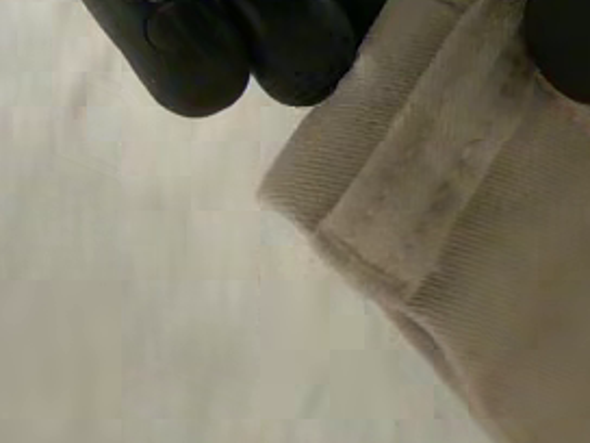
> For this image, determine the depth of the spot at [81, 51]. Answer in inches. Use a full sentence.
From where the picture was taken, the spot at [81, 51] is about 25 inches away.
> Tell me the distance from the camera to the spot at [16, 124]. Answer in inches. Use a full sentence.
The camera is separated from the spot at [16, 124] by 25 inches.
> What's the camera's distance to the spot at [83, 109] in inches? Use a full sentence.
From the viewpoint of this photo, the spot at [83, 109] is 25 inches away.
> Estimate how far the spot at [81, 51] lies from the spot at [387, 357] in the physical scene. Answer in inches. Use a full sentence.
The spot at [81, 51] lies at a distance from the spot at [387, 357] of about 12 inches.
